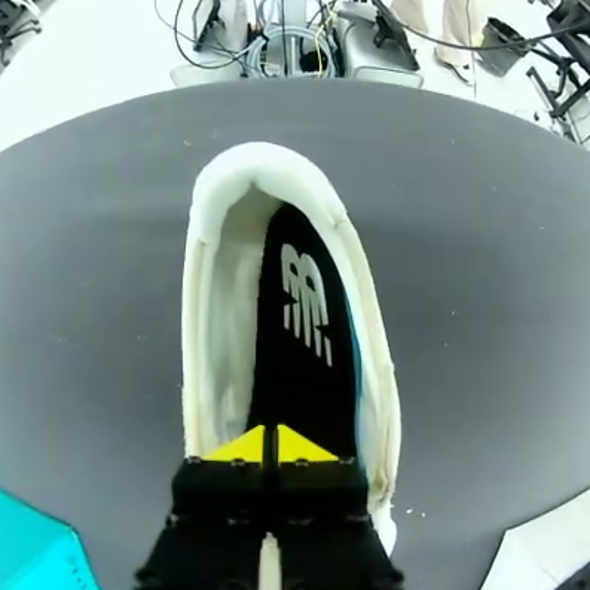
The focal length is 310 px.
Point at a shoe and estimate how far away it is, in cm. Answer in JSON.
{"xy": [292, 263], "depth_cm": 14.7}
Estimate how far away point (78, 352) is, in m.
0.212
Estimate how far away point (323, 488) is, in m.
0.072
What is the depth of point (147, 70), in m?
0.986
